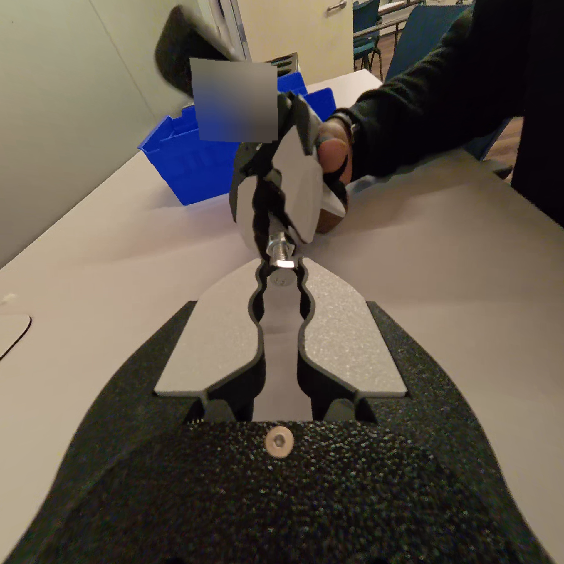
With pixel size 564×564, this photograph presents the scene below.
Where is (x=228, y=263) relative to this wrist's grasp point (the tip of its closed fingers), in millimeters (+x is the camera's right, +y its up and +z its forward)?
(-62, 11, 130)

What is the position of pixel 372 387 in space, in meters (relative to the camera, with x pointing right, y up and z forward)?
(0.025, -0.029, 0.065)

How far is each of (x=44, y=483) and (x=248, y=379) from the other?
8.13 inches

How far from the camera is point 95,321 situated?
261 millimetres

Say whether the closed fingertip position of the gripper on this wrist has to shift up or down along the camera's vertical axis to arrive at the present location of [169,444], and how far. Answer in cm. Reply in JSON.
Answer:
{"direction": "down", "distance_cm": 4.4}

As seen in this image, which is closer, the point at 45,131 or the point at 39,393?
the point at 39,393

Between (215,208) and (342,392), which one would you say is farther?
(215,208)

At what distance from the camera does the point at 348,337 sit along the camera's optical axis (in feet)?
0.264

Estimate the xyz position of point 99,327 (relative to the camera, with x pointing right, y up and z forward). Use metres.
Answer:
(-0.194, -0.048, 0.252)

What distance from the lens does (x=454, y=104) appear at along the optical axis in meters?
0.277

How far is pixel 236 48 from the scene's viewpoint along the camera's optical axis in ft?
7.194

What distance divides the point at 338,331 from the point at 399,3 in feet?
14.817

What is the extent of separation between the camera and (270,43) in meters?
2.096

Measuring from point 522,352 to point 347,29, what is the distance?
9.277 feet

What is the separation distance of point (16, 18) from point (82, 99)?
143 millimetres

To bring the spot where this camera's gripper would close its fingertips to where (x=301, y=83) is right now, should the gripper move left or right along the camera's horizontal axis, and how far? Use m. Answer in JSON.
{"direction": "right", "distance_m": 0.039}

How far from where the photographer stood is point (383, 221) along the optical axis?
260 mm

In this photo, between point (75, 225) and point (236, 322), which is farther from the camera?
point (75, 225)

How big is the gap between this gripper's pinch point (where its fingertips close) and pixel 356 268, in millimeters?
107

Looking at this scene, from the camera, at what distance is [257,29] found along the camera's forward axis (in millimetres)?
2043

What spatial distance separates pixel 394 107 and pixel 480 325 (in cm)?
25.6

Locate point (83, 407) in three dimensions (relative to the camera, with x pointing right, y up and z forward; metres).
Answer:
(-0.161, -0.102, 0.192)

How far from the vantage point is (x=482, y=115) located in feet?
0.931

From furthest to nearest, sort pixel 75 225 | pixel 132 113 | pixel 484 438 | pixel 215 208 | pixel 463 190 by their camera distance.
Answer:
pixel 132 113, pixel 75 225, pixel 215 208, pixel 463 190, pixel 484 438

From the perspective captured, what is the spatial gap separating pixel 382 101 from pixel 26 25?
0.772 meters

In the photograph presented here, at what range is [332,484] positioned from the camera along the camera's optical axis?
0.044 meters

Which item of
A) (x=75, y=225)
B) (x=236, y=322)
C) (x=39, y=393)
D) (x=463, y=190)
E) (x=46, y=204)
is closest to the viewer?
(x=236, y=322)
